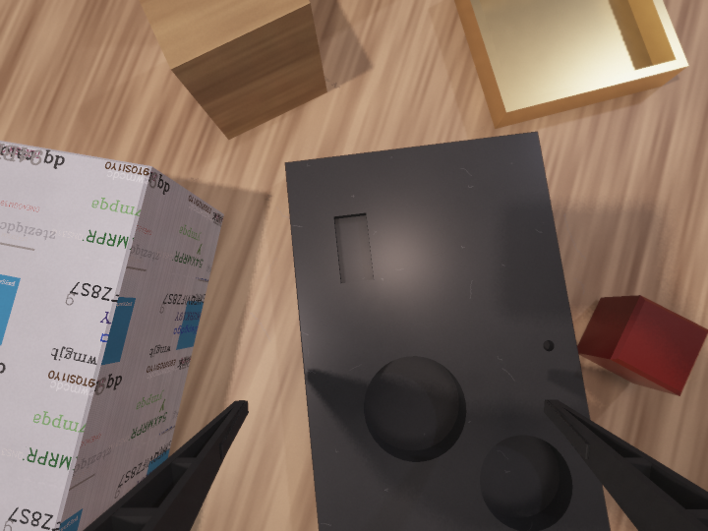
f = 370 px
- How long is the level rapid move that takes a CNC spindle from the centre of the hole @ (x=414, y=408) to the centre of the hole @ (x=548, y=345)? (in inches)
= 2
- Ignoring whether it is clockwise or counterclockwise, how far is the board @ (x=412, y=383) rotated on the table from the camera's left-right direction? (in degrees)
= 84
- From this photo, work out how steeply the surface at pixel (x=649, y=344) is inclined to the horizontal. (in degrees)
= 0
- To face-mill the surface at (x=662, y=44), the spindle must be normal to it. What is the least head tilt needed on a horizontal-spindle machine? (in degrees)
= 0
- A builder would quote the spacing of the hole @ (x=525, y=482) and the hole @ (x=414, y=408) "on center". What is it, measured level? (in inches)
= 2
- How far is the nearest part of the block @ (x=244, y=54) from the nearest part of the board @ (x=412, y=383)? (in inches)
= 1
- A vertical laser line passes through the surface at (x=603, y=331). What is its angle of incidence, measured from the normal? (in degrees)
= 90
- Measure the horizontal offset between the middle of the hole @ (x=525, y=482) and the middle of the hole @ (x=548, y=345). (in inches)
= 2
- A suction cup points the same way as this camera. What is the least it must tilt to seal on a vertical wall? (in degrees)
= 83
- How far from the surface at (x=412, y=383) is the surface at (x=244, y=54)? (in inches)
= 6
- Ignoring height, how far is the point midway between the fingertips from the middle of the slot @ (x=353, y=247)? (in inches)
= 2
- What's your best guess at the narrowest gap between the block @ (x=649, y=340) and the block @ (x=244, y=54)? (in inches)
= 6
